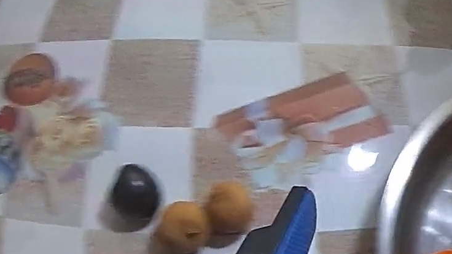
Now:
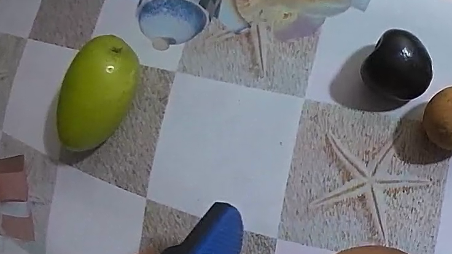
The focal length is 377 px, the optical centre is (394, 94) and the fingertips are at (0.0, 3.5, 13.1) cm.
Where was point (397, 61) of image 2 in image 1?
[130, 191]
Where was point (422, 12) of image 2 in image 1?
[153, 144]
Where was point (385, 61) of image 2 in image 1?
[123, 192]
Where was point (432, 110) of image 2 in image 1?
[158, 225]
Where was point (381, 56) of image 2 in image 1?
[120, 188]
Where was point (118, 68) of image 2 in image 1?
out of view
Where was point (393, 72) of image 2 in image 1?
[130, 200]
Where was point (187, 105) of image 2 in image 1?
[12, 242]
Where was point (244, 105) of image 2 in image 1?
[46, 238]
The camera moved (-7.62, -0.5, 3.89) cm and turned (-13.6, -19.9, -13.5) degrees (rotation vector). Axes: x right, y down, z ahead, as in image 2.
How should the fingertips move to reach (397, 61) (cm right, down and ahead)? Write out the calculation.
Match in image 1: (130, 191)
Lens distortion: too large to triangulate
Depth by eye ≈ 14.6 cm
Right of the camera = (x - centre x) × depth / focal length = (397 - 394) × 14.6 / 377 = 0.1 cm
Down from the camera = (y - centre y) × depth / focal length = (61 - 94) × 14.6 / 377 = -1.3 cm
From the fingertips = (right, down, depth) - fingertips = (0.1, -1.3, 14.6) - (0.0, 3.5, 13.1) = (0.1, -4.8, 1.5) cm
Between the fingers? no
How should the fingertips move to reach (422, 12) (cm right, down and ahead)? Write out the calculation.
Match in image 1: (153, 144)
Lens distortion: too large to triangulate
Depth by eye ≈ 17.5 cm
Right of the camera = (x - centre x) × depth / focal length = (422 - 394) × 17.5 / 377 = 1.3 cm
Down from the camera = (y - centre y) × depth / focal length = (12 - 94) × 17.5 / 377 = -3.8 cm
From the fingertips = (right, down, depth) - fingertips = (1.3, -3.8, 17.5) - (0.0, 3.5, 13.1) = (1.3, -7.3, 4.4) cm
Between the fingers? no
